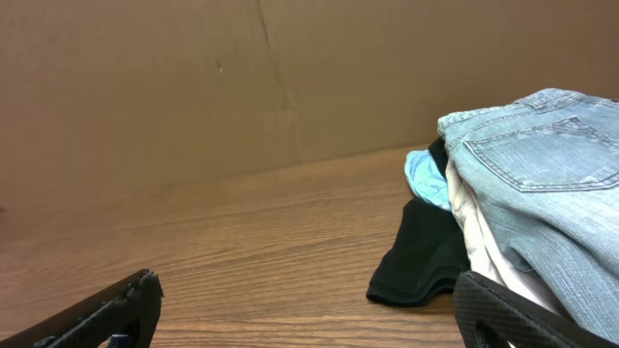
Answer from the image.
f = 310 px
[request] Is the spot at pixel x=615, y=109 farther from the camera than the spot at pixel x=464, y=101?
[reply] No
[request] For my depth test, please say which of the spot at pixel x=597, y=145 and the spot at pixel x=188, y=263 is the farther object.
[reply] The spot at pixel x=188, y=263
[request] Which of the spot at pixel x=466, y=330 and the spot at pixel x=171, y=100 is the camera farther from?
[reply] The spot at pixel x=171, y=100
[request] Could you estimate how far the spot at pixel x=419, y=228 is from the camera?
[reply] 36.9 cm
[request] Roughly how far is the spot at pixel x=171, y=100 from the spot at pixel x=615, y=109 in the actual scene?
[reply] 66.4 cm
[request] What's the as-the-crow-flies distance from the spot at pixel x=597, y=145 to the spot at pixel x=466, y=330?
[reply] 34.0 cm
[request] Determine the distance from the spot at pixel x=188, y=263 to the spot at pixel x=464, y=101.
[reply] 52.9 cm
